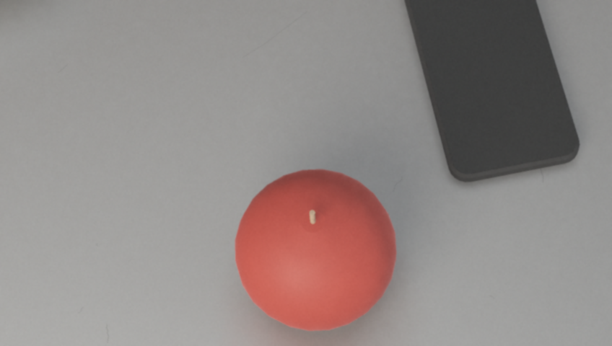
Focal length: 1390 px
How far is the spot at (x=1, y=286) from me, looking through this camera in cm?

70.8

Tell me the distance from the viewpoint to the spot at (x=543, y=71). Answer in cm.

73.7

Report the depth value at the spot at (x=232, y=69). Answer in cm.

75.4

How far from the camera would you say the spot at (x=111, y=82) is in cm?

75.4

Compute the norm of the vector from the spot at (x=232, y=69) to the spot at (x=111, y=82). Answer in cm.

6.6

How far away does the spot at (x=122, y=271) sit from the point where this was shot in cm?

70.8

